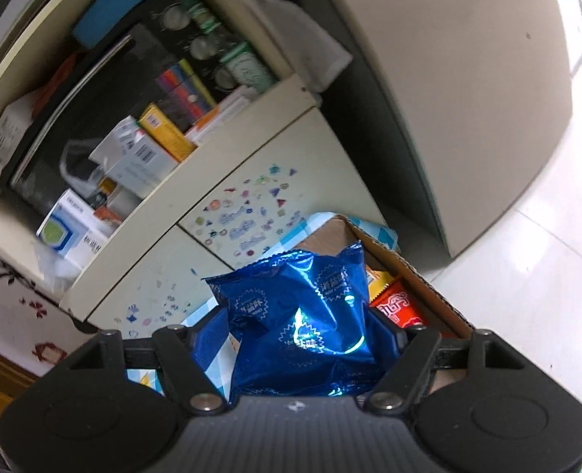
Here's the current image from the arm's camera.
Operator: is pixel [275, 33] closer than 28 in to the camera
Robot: yes
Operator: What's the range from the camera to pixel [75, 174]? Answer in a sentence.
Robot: The camera is separated from pixel [75, 174] by 415 mm.
